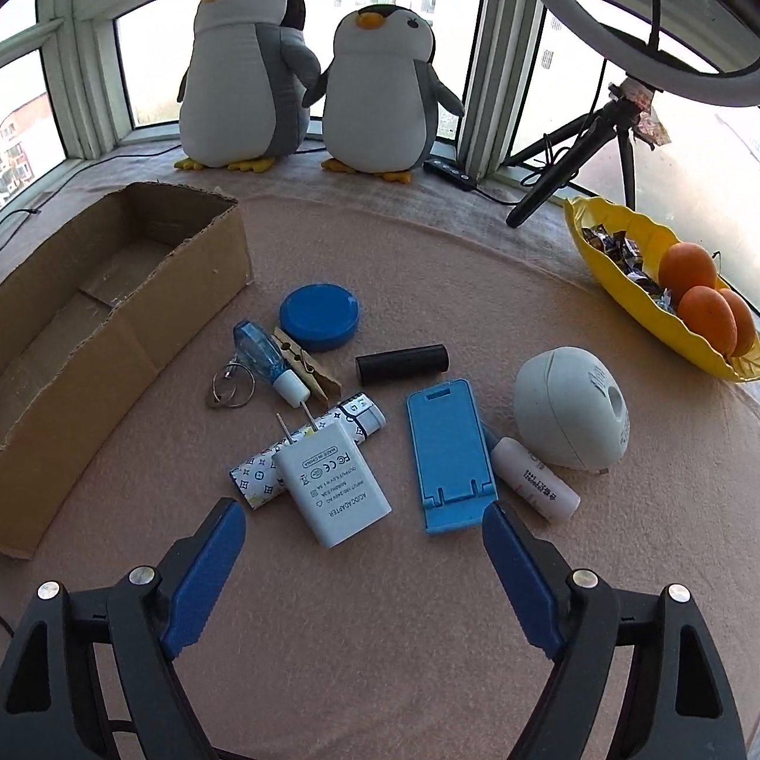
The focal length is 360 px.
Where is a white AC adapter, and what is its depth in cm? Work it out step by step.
Location: (332, 477)
Endpoints: (288, 489), (359, 450)
Size in the image = sqrt((359 - 288)^2 + (489 - 450)^2) = 81 px
True size: about 3.4 cm
Depth = focal length * true size / size in the image = 360 * 3.4 / 81 = 15.1 cm
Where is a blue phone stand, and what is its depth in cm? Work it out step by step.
Location: (449, 453)
Endpoints: (415, 462), (487, 449)
Size in the image = sqrt((487 - 415)^2 + (462 - 449)^2) = 73 px
True size: about 3.7 cm
Depth = focal length * true size / size in the image = 360 * 3.7 / 73 = 18.2 cm
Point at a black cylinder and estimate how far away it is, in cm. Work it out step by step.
Location: (402, 363)
Endpoints: (357, 372), (448, 357)
Size in the image = sqrt((448 - 357)^2 + (372 - 357)^2) = 92 px
True size: about 5.3 cm
Depth = focal length * true size / size in the image = 360 * 5.3 / 92 = 20.7 cm
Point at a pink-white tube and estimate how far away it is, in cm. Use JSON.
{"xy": [536, 477], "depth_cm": 16.2}
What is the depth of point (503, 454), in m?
0.171
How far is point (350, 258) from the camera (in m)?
0.261
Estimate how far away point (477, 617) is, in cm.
14.4
